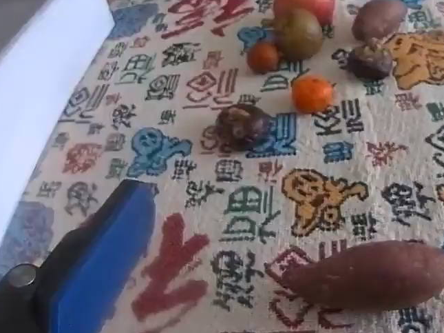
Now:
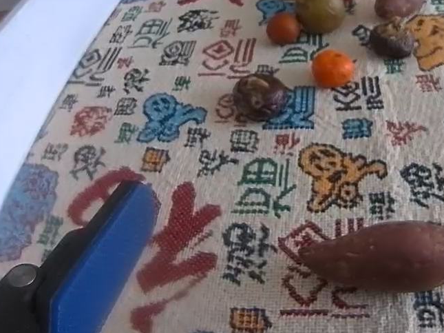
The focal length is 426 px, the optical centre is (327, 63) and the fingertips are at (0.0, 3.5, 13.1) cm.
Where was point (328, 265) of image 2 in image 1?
[312, 288]
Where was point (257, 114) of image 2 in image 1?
[240, 144]
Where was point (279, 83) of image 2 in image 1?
[260, 111]
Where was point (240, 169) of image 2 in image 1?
[226, 198]
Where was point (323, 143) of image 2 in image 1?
[306, 168]
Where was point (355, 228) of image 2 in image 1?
[338, 250]
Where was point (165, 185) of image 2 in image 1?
[155, 217]
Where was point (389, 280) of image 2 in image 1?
[373, 299]
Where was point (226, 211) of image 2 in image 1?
[214, 240]
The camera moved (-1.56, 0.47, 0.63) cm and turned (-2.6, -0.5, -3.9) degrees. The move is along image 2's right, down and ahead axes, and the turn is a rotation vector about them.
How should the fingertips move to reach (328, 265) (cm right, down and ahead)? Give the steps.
In image 1: (312, 288)
Lens distortion: too large to triangulate
Estimated depth ≈ 20.8 cm
Right of the camera ≈ 0.0 cm
Down from the camera ≈ 10.7 cm
From the fingertips = (right, down, depth) - fingertips = (0.0, 10.7, 20.8) - (0.0, 3.5, 13.1) = (0.0, 7.2, 7.7) cm
Between the fingers? no
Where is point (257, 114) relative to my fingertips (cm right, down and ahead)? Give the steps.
In image 1: (240, 144)
Lens distortion: too large to triangulate
Estimated depth ≈ 32.0 cm
Right of the camera ≈ -5.4 cm
Down from the camera ≈ 3.9 cm
From the fingertips = (right, down, depth) - fingertips = (-5.4, 3.9, 32.0) - (0.0, 3.5, 13.1) = (-5.4, 0.4, 18.9) cm
Between the fingers? no
